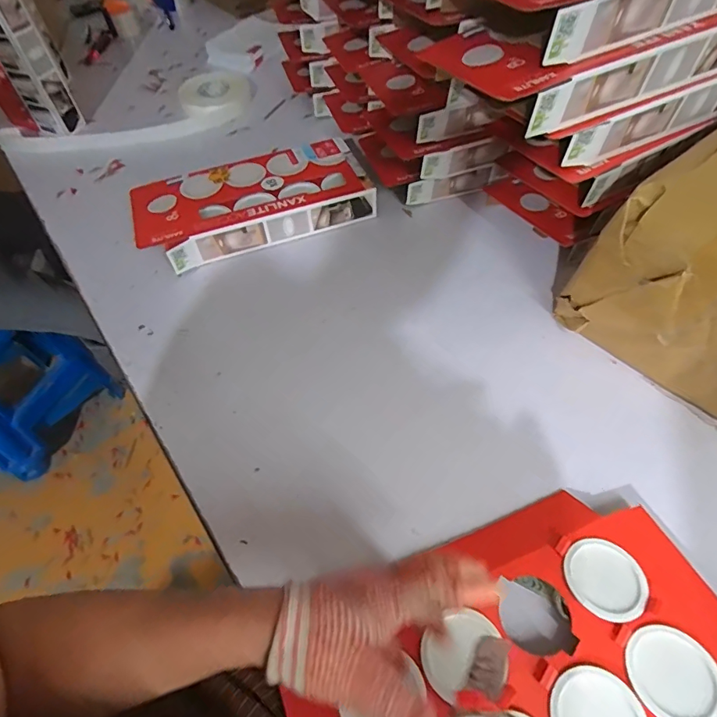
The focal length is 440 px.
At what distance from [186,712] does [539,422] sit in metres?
0.47

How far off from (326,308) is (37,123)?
2.821ft

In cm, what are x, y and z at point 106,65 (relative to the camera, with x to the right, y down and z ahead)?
(-74.8, -86.8, 132.1)

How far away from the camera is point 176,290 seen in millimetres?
719

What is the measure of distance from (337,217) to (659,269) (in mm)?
481

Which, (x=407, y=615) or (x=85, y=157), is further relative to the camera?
(x=85, y=157)

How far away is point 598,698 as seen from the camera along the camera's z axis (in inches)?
14.45

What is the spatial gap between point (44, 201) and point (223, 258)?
0.45 meters

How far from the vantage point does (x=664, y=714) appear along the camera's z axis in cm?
35.7

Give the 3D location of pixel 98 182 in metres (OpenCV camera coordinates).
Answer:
(-0.537, -0.363, 0.917)

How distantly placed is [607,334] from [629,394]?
79mm

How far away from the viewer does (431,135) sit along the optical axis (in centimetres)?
70.3

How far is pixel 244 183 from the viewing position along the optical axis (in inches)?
30.31

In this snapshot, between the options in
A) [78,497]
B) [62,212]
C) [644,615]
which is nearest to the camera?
[644,615]

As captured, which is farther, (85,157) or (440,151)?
(85,157)

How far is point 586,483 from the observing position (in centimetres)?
50.0

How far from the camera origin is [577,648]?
39.4cm

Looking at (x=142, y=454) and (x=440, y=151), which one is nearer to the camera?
(x=440, y=151)

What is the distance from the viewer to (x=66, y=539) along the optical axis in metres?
1.25

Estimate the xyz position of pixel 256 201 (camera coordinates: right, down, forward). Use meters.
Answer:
(-0.169, -0.260, 0.739)

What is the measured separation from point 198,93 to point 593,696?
126.6cm

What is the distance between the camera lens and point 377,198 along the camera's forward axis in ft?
2.62

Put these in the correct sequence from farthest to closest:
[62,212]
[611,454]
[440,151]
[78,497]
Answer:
1. [78,497]
2. [62,212]
3. [440,151]
4. [611,454]
